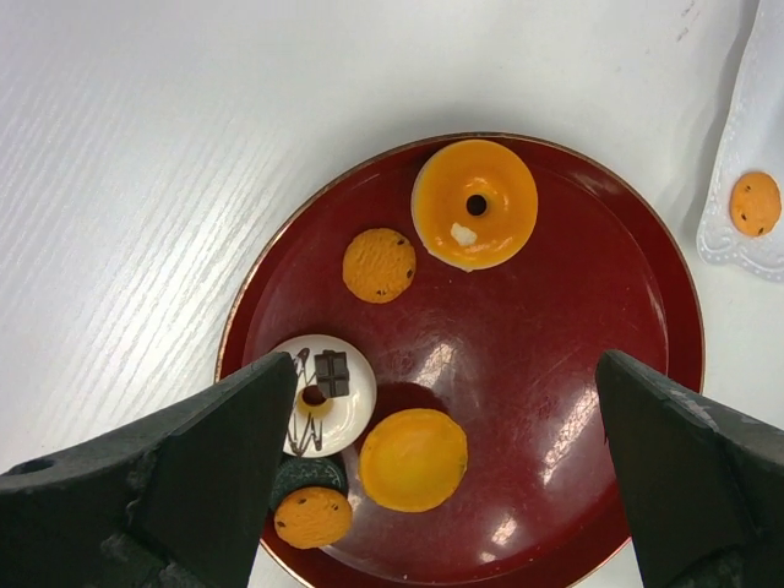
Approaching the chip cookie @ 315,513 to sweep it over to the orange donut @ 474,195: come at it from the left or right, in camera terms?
left
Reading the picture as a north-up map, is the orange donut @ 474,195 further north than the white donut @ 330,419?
yes
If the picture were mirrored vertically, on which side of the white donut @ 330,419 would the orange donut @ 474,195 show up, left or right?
right
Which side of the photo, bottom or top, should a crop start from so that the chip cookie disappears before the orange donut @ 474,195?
bottom
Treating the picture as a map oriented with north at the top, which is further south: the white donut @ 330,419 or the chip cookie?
the chip cookie
